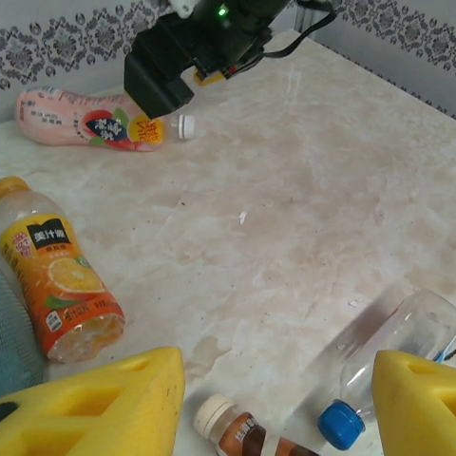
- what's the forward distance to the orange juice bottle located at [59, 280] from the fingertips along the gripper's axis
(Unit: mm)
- 181 mm
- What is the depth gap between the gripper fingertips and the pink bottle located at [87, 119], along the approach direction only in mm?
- 387 mm
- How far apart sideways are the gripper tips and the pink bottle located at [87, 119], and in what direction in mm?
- Left by 229 mm
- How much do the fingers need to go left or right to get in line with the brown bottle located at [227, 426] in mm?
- Left by 37 mm
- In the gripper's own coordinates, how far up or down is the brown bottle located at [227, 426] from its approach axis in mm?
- Down by 176 mm
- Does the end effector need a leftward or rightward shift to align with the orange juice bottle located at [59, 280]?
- Left
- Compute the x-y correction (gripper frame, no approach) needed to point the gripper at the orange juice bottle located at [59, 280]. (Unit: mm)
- Left by 177 mm; down by 95 mm
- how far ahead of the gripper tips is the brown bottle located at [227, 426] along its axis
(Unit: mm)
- 112 mm
